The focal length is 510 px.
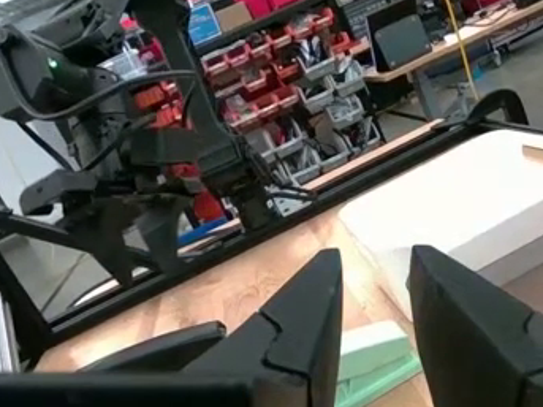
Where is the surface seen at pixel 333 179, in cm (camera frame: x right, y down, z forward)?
(10.3, -3.9, 83.5)

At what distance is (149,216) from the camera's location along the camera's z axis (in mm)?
524

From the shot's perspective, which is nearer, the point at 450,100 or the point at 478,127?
the point at 478,127

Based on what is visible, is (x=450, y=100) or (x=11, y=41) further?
(x=450, y=100)

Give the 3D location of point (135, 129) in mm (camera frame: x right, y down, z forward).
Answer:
(-125, -70, 491)

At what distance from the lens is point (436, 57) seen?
7.815 ft

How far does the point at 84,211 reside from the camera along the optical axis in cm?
45.4

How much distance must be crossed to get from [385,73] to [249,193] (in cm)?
186.4

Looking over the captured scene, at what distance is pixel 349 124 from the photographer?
8.468 feet

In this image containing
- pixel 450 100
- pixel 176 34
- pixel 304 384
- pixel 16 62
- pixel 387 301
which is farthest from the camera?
pixel 450 100

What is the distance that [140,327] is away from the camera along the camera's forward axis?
27.49 inches

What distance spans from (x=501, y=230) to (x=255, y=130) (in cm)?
230.5

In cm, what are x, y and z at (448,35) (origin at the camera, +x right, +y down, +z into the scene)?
(93.0, -87.9, 256.3)

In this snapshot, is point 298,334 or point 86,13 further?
point 86,13

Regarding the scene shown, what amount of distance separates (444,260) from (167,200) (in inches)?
17.83

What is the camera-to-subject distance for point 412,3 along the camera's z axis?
2.431 metres

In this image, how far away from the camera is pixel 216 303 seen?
2.161 feet

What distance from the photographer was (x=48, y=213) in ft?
1.463

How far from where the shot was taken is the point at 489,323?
6.8 centimetres

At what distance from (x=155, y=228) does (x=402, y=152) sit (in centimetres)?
45.9

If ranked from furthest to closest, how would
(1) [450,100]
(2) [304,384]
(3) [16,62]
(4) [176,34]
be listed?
(1) [450,100] > (4) [176,34] > (3) [16,62] > (2) [304,384]

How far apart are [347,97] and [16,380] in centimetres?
263.1

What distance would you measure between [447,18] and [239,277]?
8.700 ft
